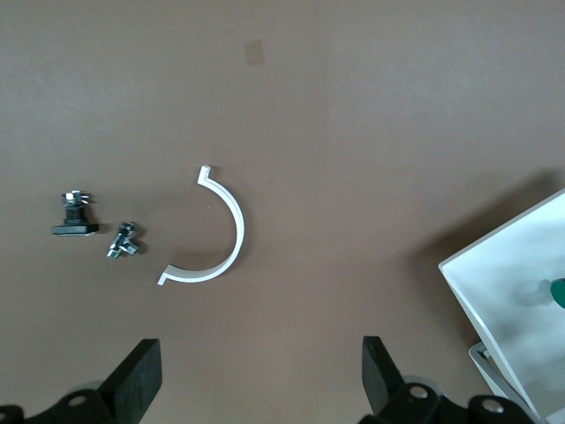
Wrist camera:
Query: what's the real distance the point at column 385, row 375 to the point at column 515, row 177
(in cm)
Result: 49.1 centimeters
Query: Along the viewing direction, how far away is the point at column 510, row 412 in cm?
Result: 9.2 centimeters
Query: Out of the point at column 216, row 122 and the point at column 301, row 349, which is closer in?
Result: the point at column 216, row 122
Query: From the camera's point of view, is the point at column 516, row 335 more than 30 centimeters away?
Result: yes
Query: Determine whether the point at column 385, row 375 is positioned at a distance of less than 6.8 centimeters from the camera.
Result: no
